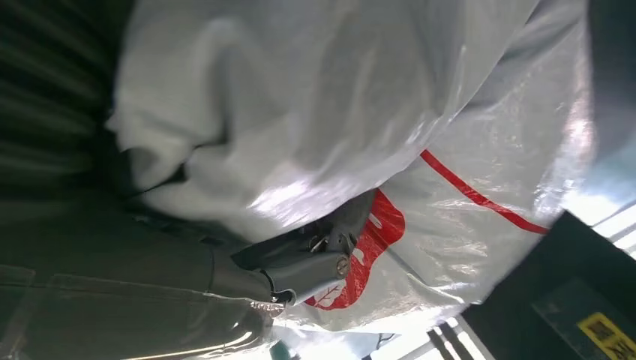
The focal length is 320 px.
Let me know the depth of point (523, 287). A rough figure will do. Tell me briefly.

From the viewpoint of this photo, point (523, 287) is 31 centimetres away.

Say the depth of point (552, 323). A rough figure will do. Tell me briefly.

Point (552, 323) appears at a camera distance of 28 centimetres.

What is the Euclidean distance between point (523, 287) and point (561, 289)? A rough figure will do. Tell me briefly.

distance from point (523, 287) to point (561, 289) is roughly 3 centimetres

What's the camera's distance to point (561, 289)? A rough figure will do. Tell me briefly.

Relative to the camera, point (561, 289) sits at a depth of 29 centimetres.

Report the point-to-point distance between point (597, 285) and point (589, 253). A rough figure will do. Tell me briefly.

The estimated distance from point (589, 253) to point (597, 285) is 3 centimetres.

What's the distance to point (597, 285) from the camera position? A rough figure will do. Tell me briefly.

The camera sees point (597, 285) at a depth of 28 centimetres.

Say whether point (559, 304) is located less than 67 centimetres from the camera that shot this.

yes

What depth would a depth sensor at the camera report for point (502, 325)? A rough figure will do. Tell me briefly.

Relative to the camera, point (502, 325) sits at a depth of 30 centimetres.

